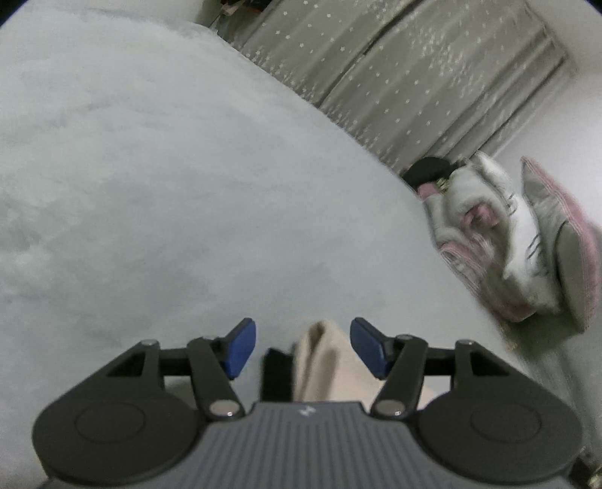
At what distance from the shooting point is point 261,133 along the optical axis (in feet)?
1.585

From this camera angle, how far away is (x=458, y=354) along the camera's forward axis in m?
0.085

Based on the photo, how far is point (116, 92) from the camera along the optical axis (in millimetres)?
270

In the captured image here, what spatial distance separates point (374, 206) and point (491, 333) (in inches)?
19.67

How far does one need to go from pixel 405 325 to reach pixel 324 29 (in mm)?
2289

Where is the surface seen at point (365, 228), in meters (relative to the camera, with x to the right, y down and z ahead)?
(0.104, -0.057, 0.499)

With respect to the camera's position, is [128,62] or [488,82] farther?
[488,82]

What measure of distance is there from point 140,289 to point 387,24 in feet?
7.950

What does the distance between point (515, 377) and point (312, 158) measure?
0.572 metres

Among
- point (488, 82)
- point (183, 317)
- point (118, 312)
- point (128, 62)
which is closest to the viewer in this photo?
point (118, 312)

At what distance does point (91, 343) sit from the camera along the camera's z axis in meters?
0.116

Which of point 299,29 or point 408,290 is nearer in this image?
point 408,290

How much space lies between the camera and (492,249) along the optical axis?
0.791 m

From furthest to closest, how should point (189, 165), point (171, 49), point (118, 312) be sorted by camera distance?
1. point (171, 49)
2. point (189, 165)
3. point (118, 312)

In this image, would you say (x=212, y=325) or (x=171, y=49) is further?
(x=171, y=49)

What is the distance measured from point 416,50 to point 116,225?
238.5 cm

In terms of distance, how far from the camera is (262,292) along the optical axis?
234mm

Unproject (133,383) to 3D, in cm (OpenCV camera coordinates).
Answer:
(-4.9, 3.4, 6.2)

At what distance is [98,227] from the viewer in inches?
6.33

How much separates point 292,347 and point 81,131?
0.294m

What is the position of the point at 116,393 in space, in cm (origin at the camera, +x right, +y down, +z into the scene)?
(-5.1, 3.5, 5.6)

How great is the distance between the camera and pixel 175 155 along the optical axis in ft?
0.897

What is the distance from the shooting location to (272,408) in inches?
2.39
